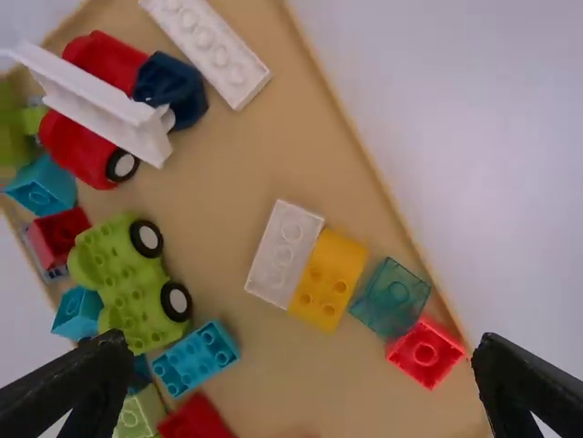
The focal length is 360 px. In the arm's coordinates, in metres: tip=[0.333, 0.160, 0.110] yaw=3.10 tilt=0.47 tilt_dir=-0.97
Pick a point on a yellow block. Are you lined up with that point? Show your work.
Yellow block: at (330, 278)
Where the gripper would land: (360, 265)
Gap right in the image ≈ -0.018 m
Gap up in the image ≈ -0.009 m
Image right, in the arm's axes = (cos(yaw), sin(yaw)) = (cos(3.10), sin(3.10)) = (-0.999, 0.042)
Image up, in the arm's axes = (-sin(yaw), cos(yaw)) = (-0.042, -0.999)
Move = gap right × image right + gap up × image up = -0.018 × (-0.999, 0.042) + (-0.009) × (-0.042, -0.999) = (0.018, 0.008) m
Target = tip + move = (0.333, 0.160) + (0.018, 0.008) = (0.351, 0.168) m
Length of the move = √(0.018² + 0.008²) = 0.01970 m
Lined up (within 0.02 m)? 0.01970 < 0.02, so yes
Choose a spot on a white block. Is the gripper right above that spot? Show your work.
White block: at (284, 253)
Where the gripper would land: (360, 265)
Gap right in the image ≈ -0.048 m
Gap up in the image ≈ 0.004 m
Image right, in the arm's axes = (cos(yaw), sin(yaw)) = (cos(3.10), sin(3.10)) = (-0.999, 0.042)
Image up, in the arm's axes = (-sin(yaw), cos(yaw)) = (-0.042, -0.999)
Move = gap right × image right + gap up × image up = -0.048 × (-0.999, 0.042) + 0.004 × (-0.042, -0.999) = (0.048, -0.006) m
Target = tip + move = (0.333, 0.160) + (0.048, -0.006) = (0.381, 0.154) m
Length of the move = √(0.048² + (-0.006)²) = 0.048 m
Lined up (within 0.02 m)? 0.048 ≥ 0.02, so no
